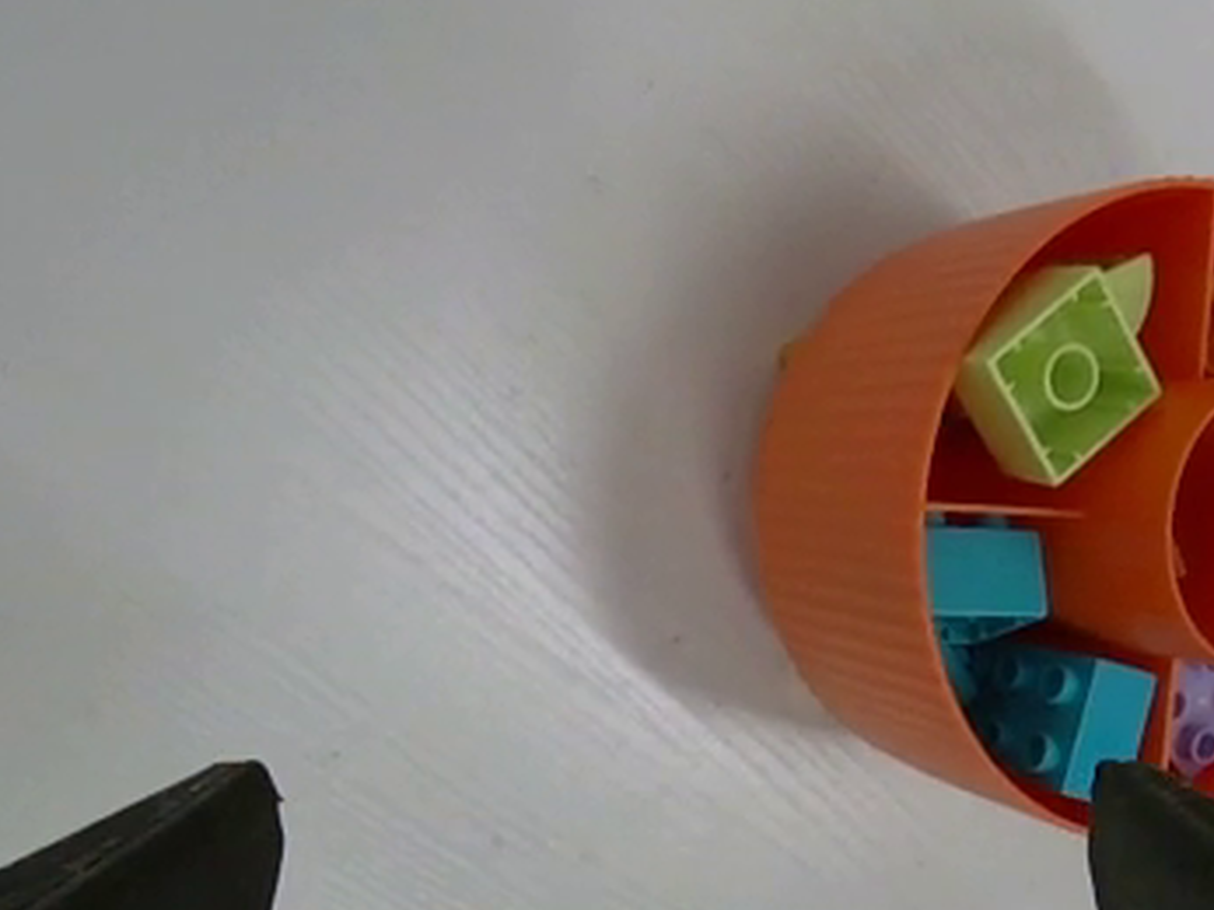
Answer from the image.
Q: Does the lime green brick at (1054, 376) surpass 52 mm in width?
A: No
